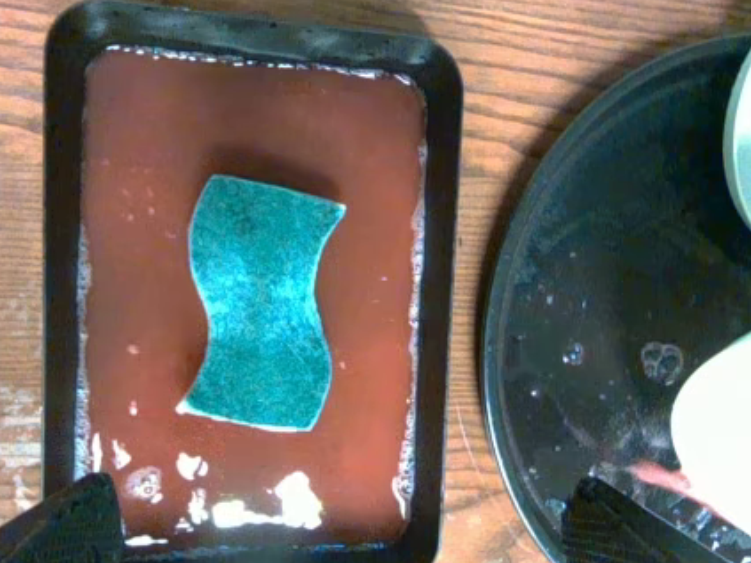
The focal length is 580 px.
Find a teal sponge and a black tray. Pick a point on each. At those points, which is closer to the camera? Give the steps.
Teal sponge: at (263, 302), depth: about 29.5 cm
Black tray: at (606, 302), depth: about 33.2 cm
Comparison: 29.5 < 33.2
Closer: teal sponge
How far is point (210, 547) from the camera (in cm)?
30.1
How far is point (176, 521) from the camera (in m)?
0.296
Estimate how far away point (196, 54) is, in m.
0.284
